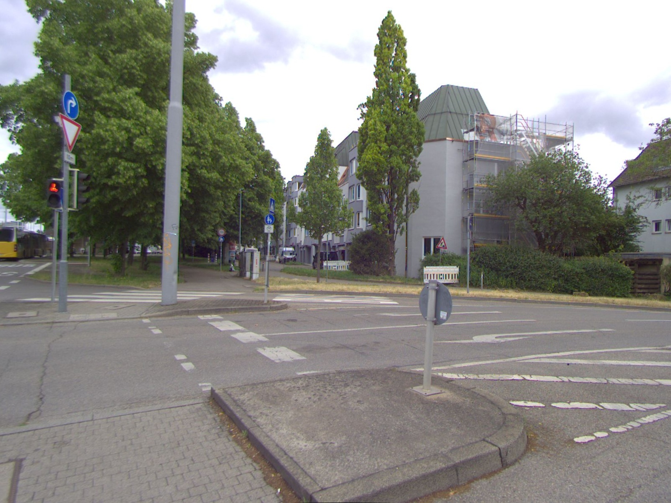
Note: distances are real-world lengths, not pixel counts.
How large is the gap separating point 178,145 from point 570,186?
20760 mm

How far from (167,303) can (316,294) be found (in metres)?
4.77

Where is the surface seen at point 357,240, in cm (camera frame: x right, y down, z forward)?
(149, -73, 2783)

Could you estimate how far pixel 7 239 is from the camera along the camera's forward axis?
37996mm

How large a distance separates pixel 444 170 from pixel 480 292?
51.8 ft

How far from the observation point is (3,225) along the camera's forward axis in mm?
37747

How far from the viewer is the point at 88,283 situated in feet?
45.7

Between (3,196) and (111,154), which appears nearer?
(111,154)

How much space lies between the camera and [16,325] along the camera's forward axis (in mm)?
6938

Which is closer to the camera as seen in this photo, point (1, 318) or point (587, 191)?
point (1, 318)

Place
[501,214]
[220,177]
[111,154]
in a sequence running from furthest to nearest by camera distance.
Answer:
[501,214]
[220,177]
[111,154]

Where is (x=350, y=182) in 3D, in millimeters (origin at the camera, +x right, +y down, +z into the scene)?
(1599, -6905, 43185)

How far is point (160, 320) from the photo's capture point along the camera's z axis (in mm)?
7721

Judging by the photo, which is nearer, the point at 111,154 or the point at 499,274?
the point at 111,154

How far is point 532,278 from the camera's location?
76.8ft

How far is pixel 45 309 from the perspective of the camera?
8.55m

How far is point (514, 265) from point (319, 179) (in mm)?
12350

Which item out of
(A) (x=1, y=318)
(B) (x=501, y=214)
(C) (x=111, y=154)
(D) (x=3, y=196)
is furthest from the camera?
(D) (x=3, y=196)

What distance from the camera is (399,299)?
1236 centimetres

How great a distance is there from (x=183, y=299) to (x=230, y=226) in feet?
85.4

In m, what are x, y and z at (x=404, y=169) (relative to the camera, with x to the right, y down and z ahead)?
(4.14, -4.75, 24.78)

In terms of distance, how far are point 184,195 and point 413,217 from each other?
56.9 ft

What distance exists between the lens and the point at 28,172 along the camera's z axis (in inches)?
690
